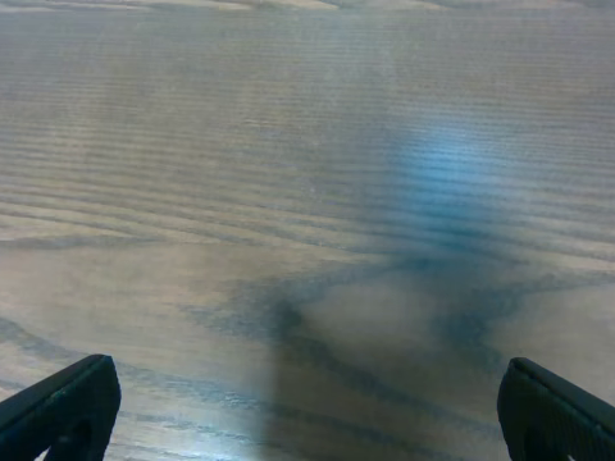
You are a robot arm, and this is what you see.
**The spot at (28, 360) — depth? In millimetres, please. Use a full sentence.**
In camera coordinates, the spot at (28, 360) has a depth of 204 mm.

**Which of the spot at (51, 151) or the spot at (557, 218) is the shorter distance from the camera? Use a full sentence.**
In this photo, of the spot at (51, 151) and the spot at (557, 218), the one closer to the camera is the spot at (557, 218).

**Please report the distance between the lens and the spot at (81, 96). In millimetres, please. Use a full sentence.**
The depth of the spot at (81, 96) is 274 mm.

**Measure the spot at (81, 96) to the spot at (327, 185), straight line. In millimetres, please. Use a full sentence.**
The straight-line distance between the spot at (81, 96) and the spot at (327, 185) is 179 mm.

**Report the point-to-point distance between the spot at (200, 200) and the spot at (557, 218). In millimetres, please. Use a full sentence.**
In the real scene, the spot at (200, 200) and the spot at (557, 218) are separated by 188 mm, point to point.

**From this vantage point, how far off is the spot at (327, 185)? In millimetres, please. Use a full sentence.**
The distance from the camera to the spot at (327, 185) is 229 mm.

**How far does the camera sit from the spot at (200, 200)? In millimetres, please. Use a full sentence.**
Measured from the camera, the spot at (200, 200) is 232 mm away.

